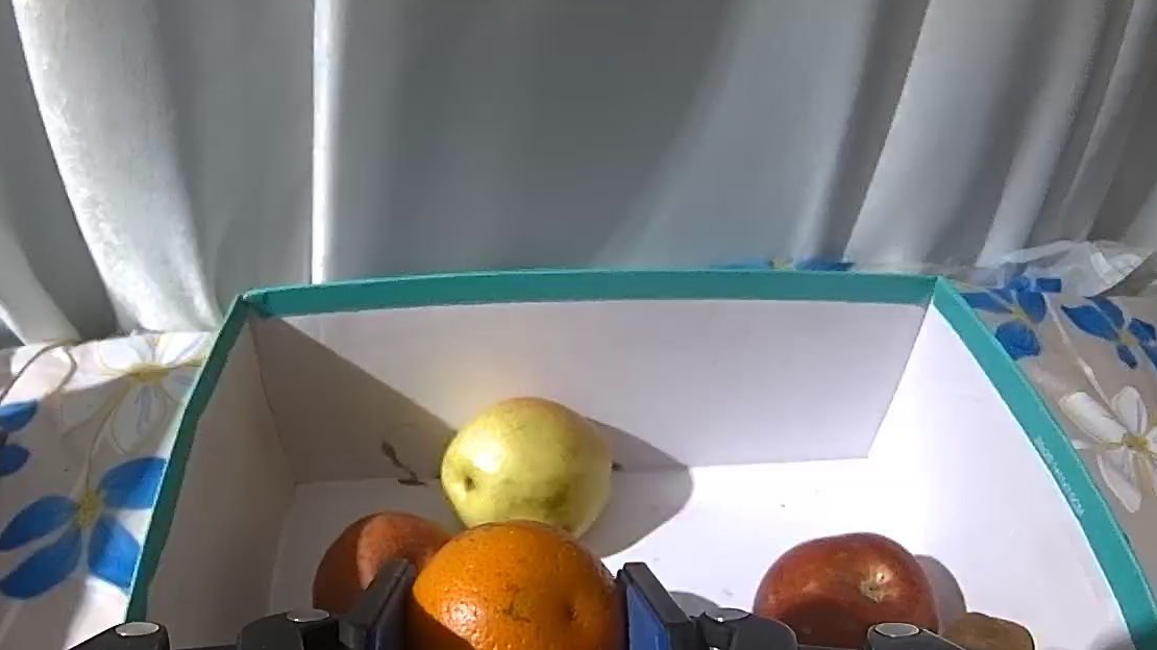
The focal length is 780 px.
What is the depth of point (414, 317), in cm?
29.2
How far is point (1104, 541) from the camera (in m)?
0.191
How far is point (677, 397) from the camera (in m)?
0.324
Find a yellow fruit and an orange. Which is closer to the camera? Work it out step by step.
Yellow fruit: at (530, 458), depth ≈ 28.7 cm
Orange: at (518, 618), depth ≈ 12.1 cm
Comparison: 12.1 < 28.7
Answer: orange
